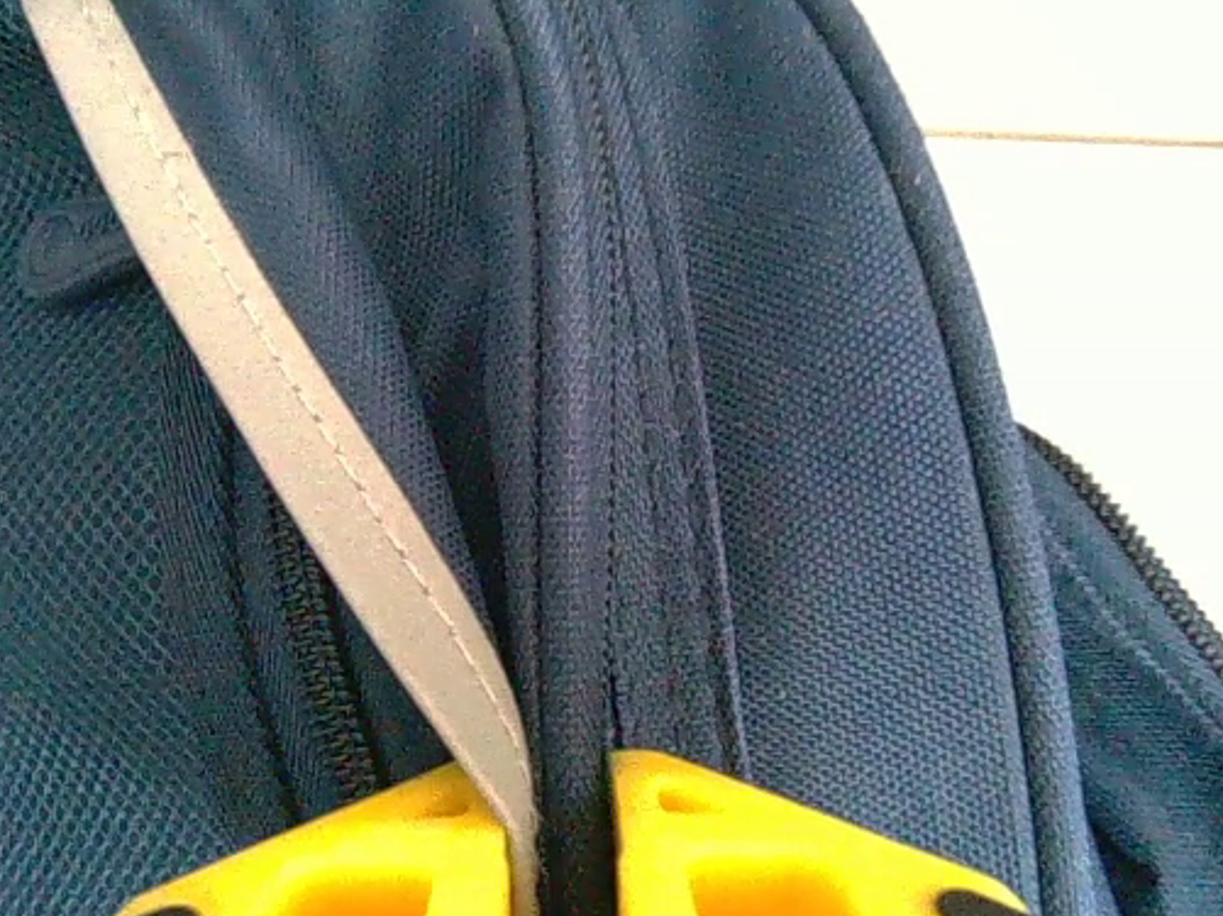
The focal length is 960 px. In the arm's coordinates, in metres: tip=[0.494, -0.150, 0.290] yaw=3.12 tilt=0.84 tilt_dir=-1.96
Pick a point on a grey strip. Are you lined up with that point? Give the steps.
Grey strip: at (259, 421)
Spot straight below the gripper: (566, 800)
Offset right in the image ≈ -0.033 m
Offset up in the image ≈ 0.031 m
Image right, in the arm's axes = (cos(yaw), sin(yaw)) = (cos(3.12), sin(3.12)) = (-1.000, 0.022)
Image up, in the arm's axes = (-sin(yaw), cos(yaw)) = (-0.022, -1.000)
Move = offset right × image right + offset up × image up = -0.033 × (-1.000, 0.022) + 0.031 × (-0.022, -1.000) = (0.032, -0.032) m
Goal = tip + move = (0.494, -0.150) + (0.032, -0.032) = (0.526, -0.182) m
Distance to move = √(0.032² + (-0.032)²) = 0.045 m
Lined up (within 0.02 m)? 0.045 ≥ 0.02, so no
